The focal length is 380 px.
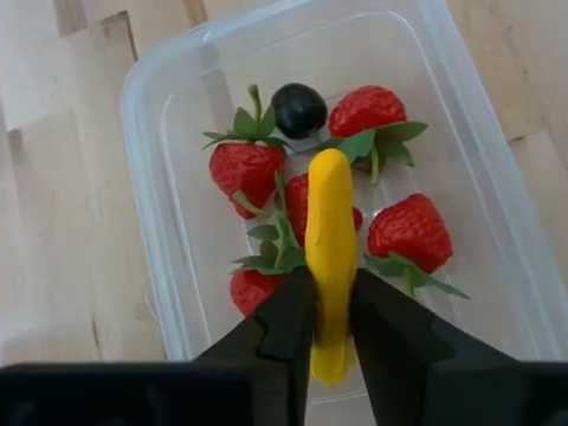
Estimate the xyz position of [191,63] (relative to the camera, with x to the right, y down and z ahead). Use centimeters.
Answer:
(-6.2, -10.0, 25.8)

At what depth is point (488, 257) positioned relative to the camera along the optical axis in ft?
0.617

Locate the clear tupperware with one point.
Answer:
(147, 141)

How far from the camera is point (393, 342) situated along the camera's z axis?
2.74 inches

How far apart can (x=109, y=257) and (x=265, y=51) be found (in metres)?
0.165

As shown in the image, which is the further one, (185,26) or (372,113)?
(185,26)

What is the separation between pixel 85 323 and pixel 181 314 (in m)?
0.066

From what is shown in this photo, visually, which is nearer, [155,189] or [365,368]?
[365,368]

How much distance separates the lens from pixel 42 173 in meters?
0.277

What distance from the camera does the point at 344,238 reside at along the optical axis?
0.097 meters

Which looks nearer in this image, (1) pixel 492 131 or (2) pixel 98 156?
(1) pixel 492 131

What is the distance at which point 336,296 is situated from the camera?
9.6 centimetres

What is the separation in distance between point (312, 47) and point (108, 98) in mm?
153

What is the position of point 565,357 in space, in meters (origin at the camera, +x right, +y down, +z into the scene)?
(0.134, 0.069, 0.176)

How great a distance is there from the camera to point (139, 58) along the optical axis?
0.275 metres

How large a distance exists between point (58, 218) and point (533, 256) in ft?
0.955

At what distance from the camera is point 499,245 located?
189mm

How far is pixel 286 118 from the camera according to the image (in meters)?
0.195
